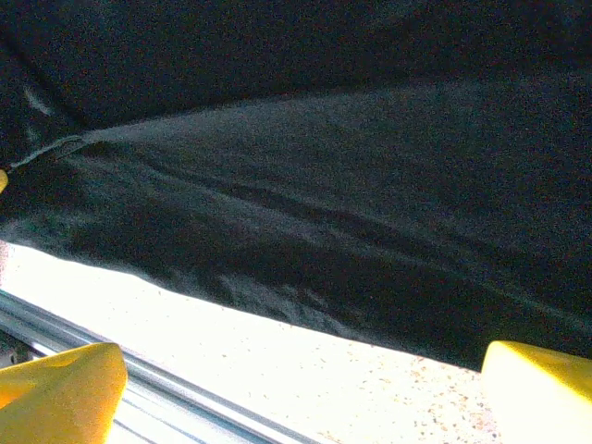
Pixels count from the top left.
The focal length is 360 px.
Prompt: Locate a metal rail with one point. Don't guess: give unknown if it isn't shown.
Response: <139, 379>

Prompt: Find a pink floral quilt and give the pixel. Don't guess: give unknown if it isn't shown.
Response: unknown

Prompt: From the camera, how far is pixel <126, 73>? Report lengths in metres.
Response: roughly 0.26 metres

